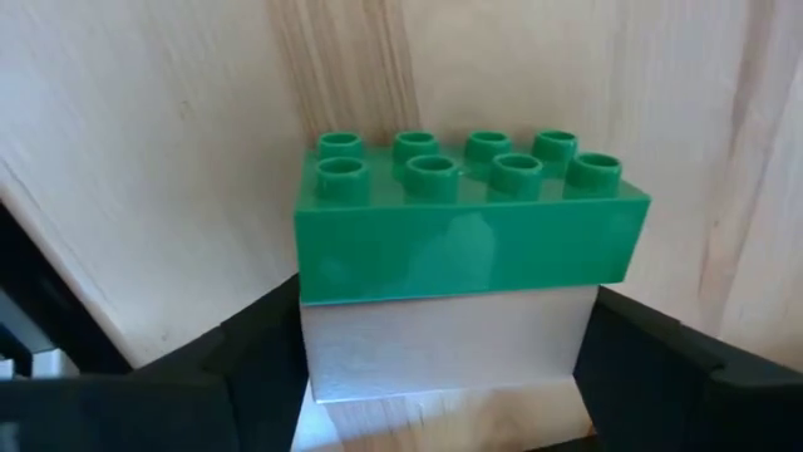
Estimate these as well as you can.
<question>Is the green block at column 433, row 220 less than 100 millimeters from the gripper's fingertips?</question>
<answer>Yes.</answer>
